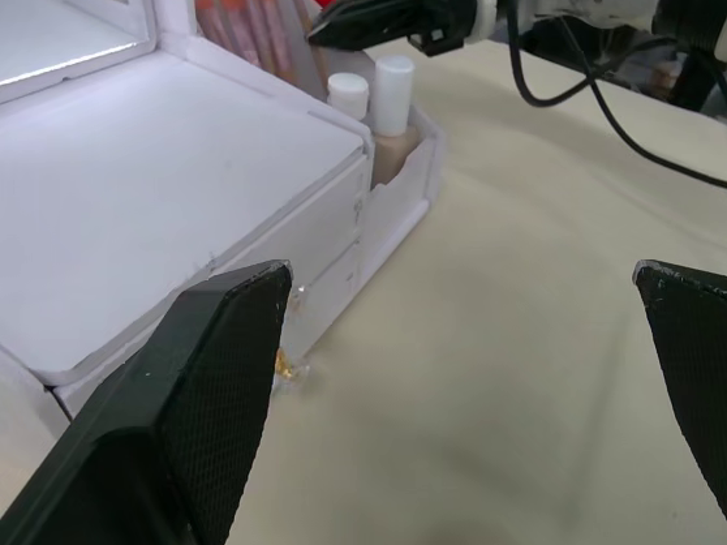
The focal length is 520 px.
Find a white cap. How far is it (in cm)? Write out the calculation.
Location: (395, 69)
Edge pixels: (387, 136), (395, 57)
Size in pixels = √((395 − 387)² + (136 − 57)²) = 79 px
Real size ≈ 4.8 cm
Distance = focal length × real size / size in pixels = 520 × 4.8 / 79 = 31.6 cm
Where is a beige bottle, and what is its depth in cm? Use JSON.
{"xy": [398, 140], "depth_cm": 33.0}
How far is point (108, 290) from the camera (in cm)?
15.7
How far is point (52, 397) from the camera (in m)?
0.136
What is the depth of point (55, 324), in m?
0.145
